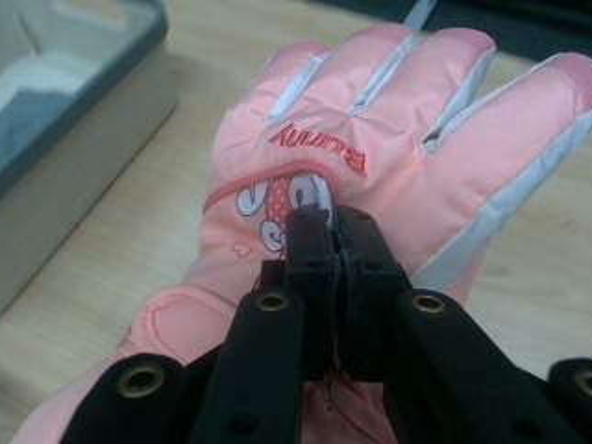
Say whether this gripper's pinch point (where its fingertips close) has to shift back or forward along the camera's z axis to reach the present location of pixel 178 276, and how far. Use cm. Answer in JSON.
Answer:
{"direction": "forward", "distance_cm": 15.9}

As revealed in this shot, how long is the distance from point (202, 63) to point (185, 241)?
20.1 cm

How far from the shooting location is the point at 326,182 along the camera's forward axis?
12.2cm

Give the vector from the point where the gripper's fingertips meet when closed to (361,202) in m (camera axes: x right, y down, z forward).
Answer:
(0.015, -0.013, 0.018)

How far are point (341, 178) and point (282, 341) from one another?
0.075m

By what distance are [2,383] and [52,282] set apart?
6.6 centimetres

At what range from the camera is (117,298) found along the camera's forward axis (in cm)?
26.2

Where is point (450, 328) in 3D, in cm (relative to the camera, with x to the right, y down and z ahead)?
(2.5, 1.7, 6.4)

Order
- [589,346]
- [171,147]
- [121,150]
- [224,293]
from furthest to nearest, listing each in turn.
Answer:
[171,147], [121,150], [589,346], [224,293]

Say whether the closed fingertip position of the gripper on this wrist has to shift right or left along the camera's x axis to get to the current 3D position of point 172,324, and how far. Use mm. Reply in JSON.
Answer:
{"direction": "left", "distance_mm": 40}

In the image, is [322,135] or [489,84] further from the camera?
[489,84]

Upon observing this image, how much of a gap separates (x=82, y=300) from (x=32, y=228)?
55 mm

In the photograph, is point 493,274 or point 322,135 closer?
point 322,135

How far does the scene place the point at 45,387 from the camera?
23.1 centimetres

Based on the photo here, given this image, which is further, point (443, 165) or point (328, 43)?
point (328, 43)

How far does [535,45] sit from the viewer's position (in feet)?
4.751

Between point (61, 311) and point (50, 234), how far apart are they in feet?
0.171

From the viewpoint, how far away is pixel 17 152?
0.211 metres

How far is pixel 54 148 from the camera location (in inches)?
9.25

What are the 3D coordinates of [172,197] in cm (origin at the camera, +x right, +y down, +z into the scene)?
(-9.5, -1.9, 30.7)

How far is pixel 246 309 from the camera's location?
0.069 meters

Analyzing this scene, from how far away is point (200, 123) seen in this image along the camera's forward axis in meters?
0.349

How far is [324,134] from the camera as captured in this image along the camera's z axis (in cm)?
13.6

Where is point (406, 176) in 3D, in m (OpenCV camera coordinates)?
(0.035, -0.014, 0.128)

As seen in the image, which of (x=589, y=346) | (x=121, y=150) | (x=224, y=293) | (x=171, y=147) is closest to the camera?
(x=224, y=293)

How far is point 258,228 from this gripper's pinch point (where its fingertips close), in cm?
2.5

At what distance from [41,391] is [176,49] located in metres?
0.327
